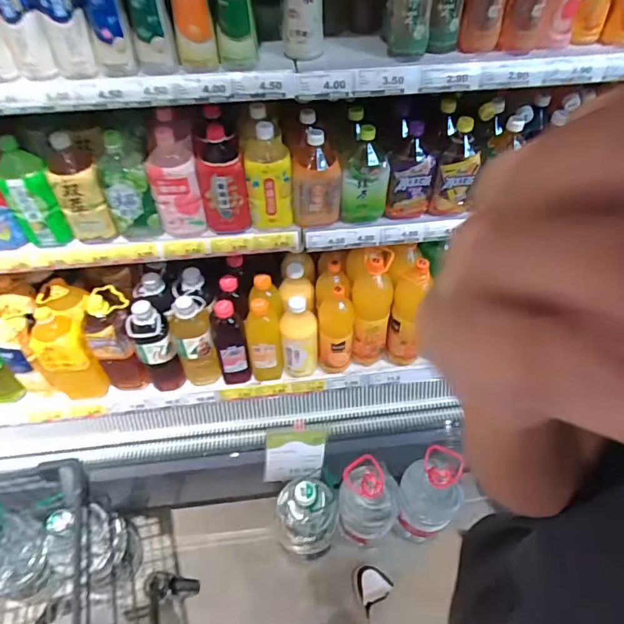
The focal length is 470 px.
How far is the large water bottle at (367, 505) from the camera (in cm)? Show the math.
Edges: (368, 454), (366, 544)
Physical span ≈ 23.6 cm
Span in pixels = sqrt((368 - 366)^2 + (544 - 454)^2) = 90 px
Distance = focal length * physical span / span in pixels = 470 * 23.6 / 90 = 123.2 cm
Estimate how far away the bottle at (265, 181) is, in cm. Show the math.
Edges: (265, 120), (270, 230)
Physical span ≈ 21.3 cm
Span in pixels = sqrt((270 - 265)^2 + (230 - 120)^2) = 110 px
Distance = focal length * physical span / span in pixels = 470 * 21.3 / 110 = 91.0 cm
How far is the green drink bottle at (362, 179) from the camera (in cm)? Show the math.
Edges: (369, 123), (361, 222)
Physical span ≈ 19.5 cm
Span in pixels = sqrt((369 - 361)^2 + (222 - 123)^2) = 99 px
Distance = focal length * physical span / span in pixels = 470 * 19.5 / 99 = 92.6 cm
